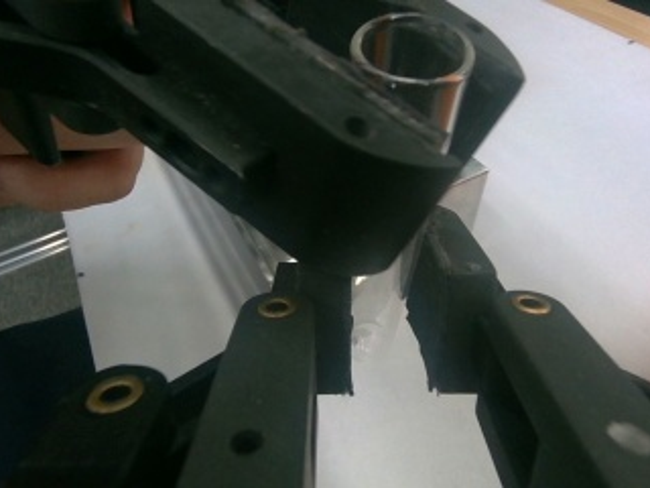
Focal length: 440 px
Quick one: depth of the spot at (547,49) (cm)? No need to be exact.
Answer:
39 centimetres.
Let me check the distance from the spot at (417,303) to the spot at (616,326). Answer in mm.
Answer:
182 millimetres.
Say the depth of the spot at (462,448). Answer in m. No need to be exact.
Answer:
0.19 metres.
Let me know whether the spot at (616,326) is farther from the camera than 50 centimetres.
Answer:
No.
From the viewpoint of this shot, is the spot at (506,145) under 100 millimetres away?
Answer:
No.
